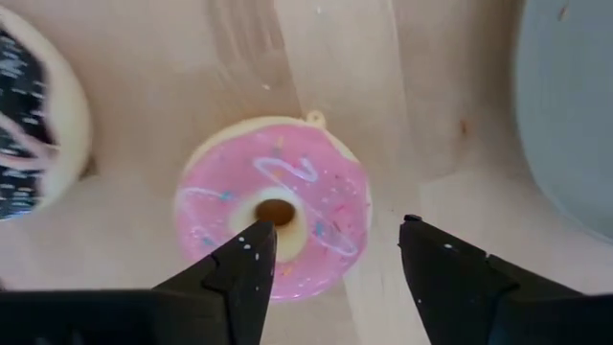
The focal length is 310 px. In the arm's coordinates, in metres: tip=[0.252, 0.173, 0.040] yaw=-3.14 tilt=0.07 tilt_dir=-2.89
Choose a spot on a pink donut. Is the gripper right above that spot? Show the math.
Pink donut: pixel (273, 207)
Spot straight below the gripper: (331, 205)
Error right in the picture ≈ -0.023 m
Error up in the picture ≈ -0.003 m
Picture right, in the arm's axes = (cos(yaw), sin(yaw)) = (cos(-3.14), sin(-3.14)) = (-1.000, -0.002)
Picture up, in the arm's axes = (-sin(yaw), cos(yaw)) = (0.002, -1.000)
Move = error right × picture right + error up × picture up = -0.023 × (-1.000, -0.002) + (-0.003) × (0.002, -1.000) = (0.023, 0.003) m
Target = tip + move = (0.252, 0.173) + (0.023, 0.003) = (0.275, 0.176) m
Distance to move = √(0.023² + 0.003²) = 0.023 m
Lined up (within 0.02 m)? 0.023 ≥ 0.02, so no
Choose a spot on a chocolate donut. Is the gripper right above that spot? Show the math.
Chocolate donut: pixel (28, 125)
Spot straight below the gripper: (331, 205)
Error right in the picture ≈ -0.108 m
Error up in the picture ≈ 0.034 m
Picture right, in the arm's axes = (cos(yaw), sin(yaw)) = (cos(-3.14), sin(-3.14)) = (-1.000, -0.002)
Picture up, in the arm's axes = (-sin(yaw), cos(yaw)) = (0.002, -1.000)
Move = error right × picture right + error up × picture up = -0.108 × (-1.000, -0.002) + 0.034 × (0.002, -1.000) = (0.108, -0.034) m
Target = tip + move = (0.252, 0.173) + (0.108, -0.034) = (0.360, 0.139) m
Distance to move = √(0.108² + (-0.034)²) = 0.113 m
Lined up (within 0.02 m)? 0.113 ≥ 0.02, so no
